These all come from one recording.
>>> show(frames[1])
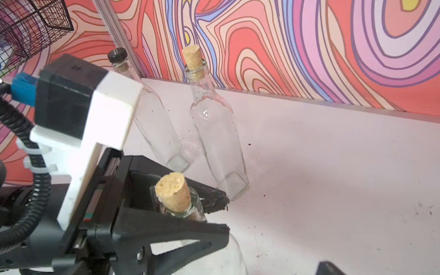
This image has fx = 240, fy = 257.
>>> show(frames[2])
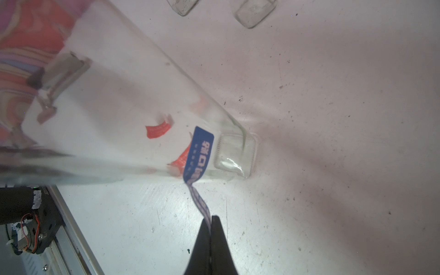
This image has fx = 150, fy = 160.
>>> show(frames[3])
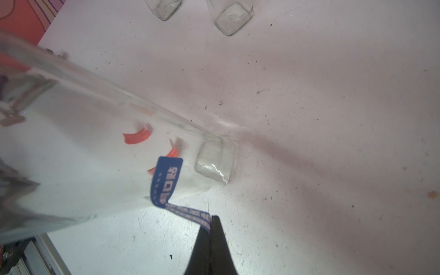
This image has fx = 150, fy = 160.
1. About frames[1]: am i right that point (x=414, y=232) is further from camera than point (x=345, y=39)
No
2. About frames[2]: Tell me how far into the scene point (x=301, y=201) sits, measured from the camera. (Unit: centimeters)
16.7 cm
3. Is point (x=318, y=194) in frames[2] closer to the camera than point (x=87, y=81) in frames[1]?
No
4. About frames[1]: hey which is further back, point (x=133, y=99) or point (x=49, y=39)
Point (x=49, y=39)
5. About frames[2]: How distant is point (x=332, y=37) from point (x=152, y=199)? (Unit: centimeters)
32.2 cm
